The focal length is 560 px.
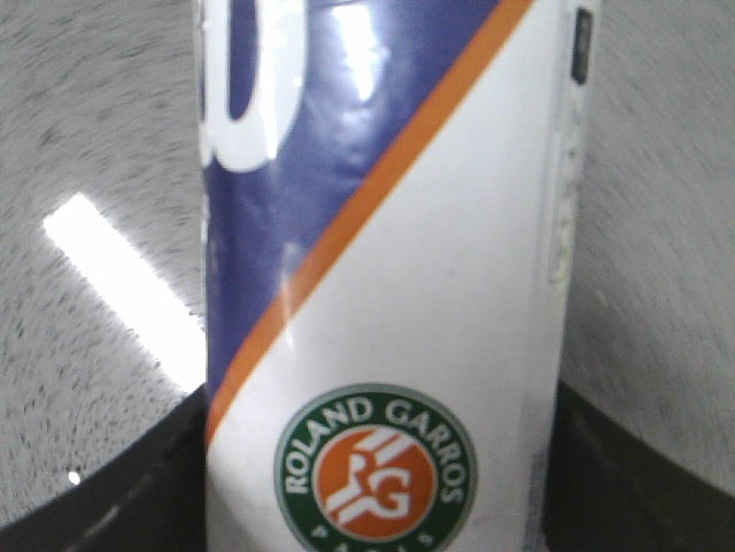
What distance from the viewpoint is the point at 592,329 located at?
252 millimetres

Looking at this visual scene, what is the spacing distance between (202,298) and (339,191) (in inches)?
6.67

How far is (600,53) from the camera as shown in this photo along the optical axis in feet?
0.86

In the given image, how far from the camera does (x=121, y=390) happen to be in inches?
9.33

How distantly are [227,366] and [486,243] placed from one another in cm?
4.3

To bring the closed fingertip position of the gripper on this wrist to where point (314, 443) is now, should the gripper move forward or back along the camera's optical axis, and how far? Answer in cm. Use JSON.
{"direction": "back", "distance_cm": 3.3}

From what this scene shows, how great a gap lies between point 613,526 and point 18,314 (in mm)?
242

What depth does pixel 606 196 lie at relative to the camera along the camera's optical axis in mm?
257

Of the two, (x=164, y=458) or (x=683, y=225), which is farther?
(x=683, y=225)

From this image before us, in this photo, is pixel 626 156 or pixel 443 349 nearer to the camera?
pixel 443 349

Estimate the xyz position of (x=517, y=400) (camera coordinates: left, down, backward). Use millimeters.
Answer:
(-23, 21, -86)

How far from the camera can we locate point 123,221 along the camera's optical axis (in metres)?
0.24

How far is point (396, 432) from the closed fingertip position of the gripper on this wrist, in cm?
3.5

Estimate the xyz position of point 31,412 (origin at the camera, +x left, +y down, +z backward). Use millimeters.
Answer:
(136, 61, -234)

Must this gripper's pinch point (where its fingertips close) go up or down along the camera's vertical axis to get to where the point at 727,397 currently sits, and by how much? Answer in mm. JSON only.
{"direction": "down", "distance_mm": 28}

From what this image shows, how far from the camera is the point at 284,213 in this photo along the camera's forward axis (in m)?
0.08

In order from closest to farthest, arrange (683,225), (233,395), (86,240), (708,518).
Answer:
1. (708,518)
2. (233,395)
3. (86,240)
4. (683,225)

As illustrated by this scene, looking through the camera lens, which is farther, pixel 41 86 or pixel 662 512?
pixel 41 86

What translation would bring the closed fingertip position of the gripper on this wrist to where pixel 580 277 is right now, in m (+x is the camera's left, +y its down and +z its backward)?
(-0.094, -0.025, -0.137)

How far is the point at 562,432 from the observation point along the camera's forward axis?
0.09 m

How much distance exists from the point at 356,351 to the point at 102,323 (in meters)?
0.19

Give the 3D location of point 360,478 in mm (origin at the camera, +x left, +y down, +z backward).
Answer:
(1, 32, -84)

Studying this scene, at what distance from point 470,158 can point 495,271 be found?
1.7cm

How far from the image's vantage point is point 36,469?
23.3 cm

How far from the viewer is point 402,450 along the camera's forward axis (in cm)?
8.3

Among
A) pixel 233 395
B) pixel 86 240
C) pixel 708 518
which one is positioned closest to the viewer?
pixel 708 518

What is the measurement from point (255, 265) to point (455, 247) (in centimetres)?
2.9
